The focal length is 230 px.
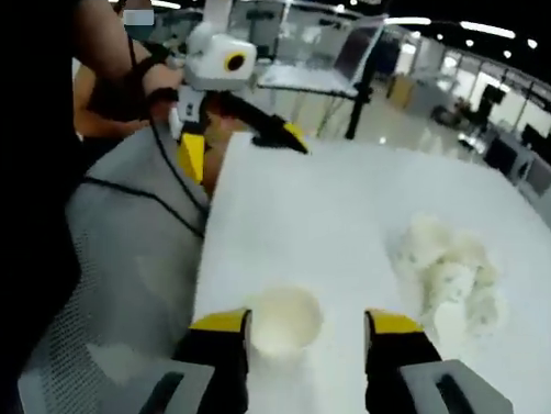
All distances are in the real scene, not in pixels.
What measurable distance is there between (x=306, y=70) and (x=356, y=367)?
0.895 m

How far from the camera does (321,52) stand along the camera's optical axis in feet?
14.866

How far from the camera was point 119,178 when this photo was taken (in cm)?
23.3

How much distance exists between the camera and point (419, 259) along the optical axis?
0.902 feet

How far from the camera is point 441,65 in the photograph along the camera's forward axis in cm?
343.8

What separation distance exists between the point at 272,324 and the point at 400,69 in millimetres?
5734

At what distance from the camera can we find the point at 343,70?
0.639m

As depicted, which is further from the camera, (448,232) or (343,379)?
(448,232)

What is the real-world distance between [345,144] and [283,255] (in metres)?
0.442

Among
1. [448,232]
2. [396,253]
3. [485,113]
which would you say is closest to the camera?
[448,232]

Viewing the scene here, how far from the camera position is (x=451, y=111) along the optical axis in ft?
11.647

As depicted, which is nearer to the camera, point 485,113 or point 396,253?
point 396,253

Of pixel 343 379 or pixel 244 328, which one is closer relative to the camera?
pixel 244 328

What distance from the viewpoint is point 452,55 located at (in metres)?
3.181

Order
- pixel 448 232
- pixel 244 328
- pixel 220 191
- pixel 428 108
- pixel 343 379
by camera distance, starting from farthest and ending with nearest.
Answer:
pixel 428 108
pixel 220 191
pixel 448 232
pixel 343 379
pixel 244 328

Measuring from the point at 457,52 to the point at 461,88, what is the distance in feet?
2.956

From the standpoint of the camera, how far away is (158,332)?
0.226 metres

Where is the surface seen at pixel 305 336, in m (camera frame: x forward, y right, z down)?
(0.165, 0.022, 0.104)

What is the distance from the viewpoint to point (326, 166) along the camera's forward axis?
531 mm

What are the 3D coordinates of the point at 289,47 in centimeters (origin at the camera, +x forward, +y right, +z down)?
(457.8, 20.3, -375.5)

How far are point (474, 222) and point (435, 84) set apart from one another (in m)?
5.185

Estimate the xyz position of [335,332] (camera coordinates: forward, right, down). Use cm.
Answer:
(24.4, 6.8, 15.1)

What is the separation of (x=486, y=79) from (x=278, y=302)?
5858 mm
